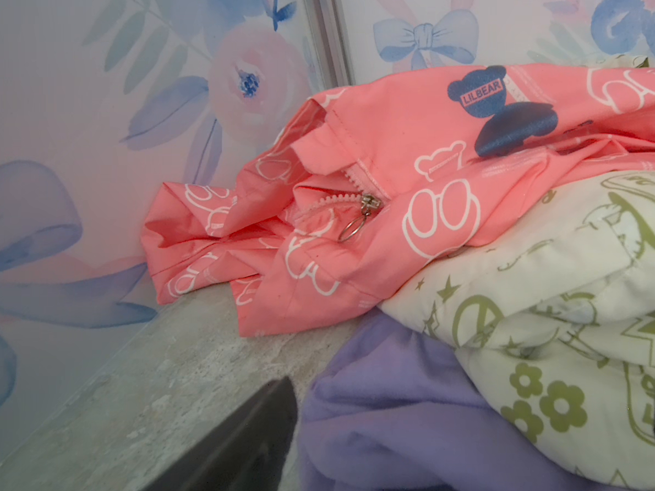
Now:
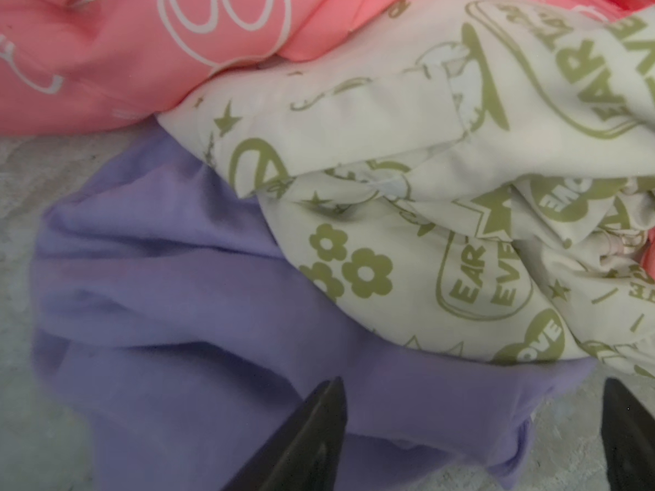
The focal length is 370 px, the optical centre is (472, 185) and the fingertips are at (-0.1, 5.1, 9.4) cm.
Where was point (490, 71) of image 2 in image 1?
[640, 215]
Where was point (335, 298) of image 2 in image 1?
[535, 436]
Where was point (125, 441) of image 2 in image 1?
out of view
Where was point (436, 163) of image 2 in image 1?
[614, 288]
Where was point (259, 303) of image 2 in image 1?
[476, 442]
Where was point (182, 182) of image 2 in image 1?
[403, 349]
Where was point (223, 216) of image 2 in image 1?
[434, 374]
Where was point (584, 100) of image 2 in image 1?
out of view
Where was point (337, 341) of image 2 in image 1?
[546, 482]
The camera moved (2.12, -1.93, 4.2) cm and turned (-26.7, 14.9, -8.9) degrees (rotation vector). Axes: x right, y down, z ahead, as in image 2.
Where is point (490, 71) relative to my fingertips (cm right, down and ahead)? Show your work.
In image 1: (640, 215)
Lens distortion: small
Corrected for the turn = (640, 215) rotated by (26.7, -14.9, 8.9) degrees = (546, 58)
Disparity in x = 546 - 490 = 56 px
Pixels from centre = 546 - 472 = 74 px
Depth = (focal length * move right - pixels from centre * move ahead) / disparity = (370 * 2.12 - 74 * 4.2) / 56 = (784.4 - 310.8) / 56 = 473.6 / 56 = 8.5 cm
Right of the camera: about 0.4 cm
Down from the camera: about -2.4 cm
From the fingertips = (right, down, depth) - fingertips = (0.4, -2.4, 8.5) - (-0.1, 5.1, 9.4) = (0.5, -7.5, -0.9) cm
Is that point where the fingertips would close? no
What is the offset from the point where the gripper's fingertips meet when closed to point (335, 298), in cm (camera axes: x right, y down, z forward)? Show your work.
In image 1: (535, 436)
Lens distortion: small
Corrected for the turn = (535, 436) rotated by (26.7, -14.9, 8.9) degrees = (414, 232)
Disparity in x = 414 - 335 = 79 px
Pixels from centre = 414 - 472 = -58 px
Depth = (focal length * move right - pixels from centre * move ahead) / disparity = (370 * 2.12 - (-58) * 4.2) / 79 = (784.4 - (-243.6)) / 79 = 1028 / 79 = 13.0 cm
Right of the camera: about -4.8 cm
Down from the camera: about 3.7 cm
From the fingertips = (right, down, depth) - fingertips = (-4.8, 3.7, 13.0) - (-0.1, 5.1, 9.4) = (-4.7, -1.4, 3.6) cm
Is that point where the fingertips would close? no
